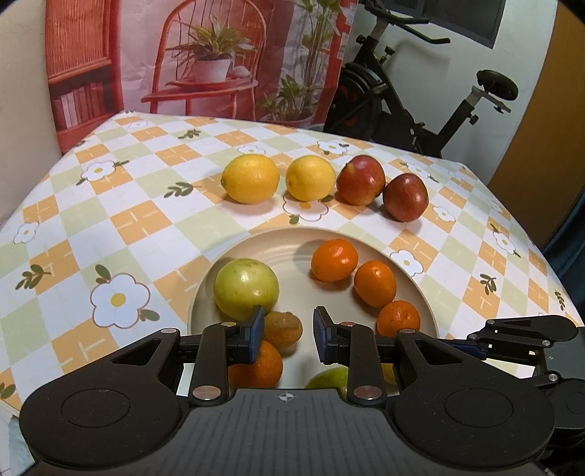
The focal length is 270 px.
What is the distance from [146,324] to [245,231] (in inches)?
5.41

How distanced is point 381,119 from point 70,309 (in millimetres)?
1446

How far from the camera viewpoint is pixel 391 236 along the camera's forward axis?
1.038 feet

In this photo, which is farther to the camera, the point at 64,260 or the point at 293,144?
the point at 293,144

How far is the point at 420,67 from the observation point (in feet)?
3.744

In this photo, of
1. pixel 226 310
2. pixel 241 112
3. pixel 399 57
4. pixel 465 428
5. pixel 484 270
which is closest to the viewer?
pixel 465 428

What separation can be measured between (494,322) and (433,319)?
0.056 m

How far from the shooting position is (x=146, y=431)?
0.143 ft

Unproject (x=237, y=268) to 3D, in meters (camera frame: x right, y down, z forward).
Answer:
(-0.034, 0.014, 0.185)

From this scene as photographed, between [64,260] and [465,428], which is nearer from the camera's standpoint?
[465,428]

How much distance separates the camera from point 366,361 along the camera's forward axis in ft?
0.248

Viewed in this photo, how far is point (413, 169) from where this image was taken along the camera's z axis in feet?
1.571

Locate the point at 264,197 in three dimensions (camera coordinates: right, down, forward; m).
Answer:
(-0.024, -0.055, 0.298)

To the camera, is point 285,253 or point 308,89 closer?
point 285,253

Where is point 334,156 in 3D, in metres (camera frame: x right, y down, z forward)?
(0.080, -0.153, 0.443)

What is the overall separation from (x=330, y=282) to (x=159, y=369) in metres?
0.193

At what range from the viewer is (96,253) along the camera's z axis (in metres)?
0.221

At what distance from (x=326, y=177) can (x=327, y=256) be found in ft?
0.395

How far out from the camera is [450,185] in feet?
1.534

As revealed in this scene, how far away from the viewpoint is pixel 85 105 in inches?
20.22

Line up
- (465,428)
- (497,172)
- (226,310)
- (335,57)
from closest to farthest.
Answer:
(465,428) < (226,310) < (497,172) < (335,57)

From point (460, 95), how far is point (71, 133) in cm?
166.2

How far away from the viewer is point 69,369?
0.143 meters
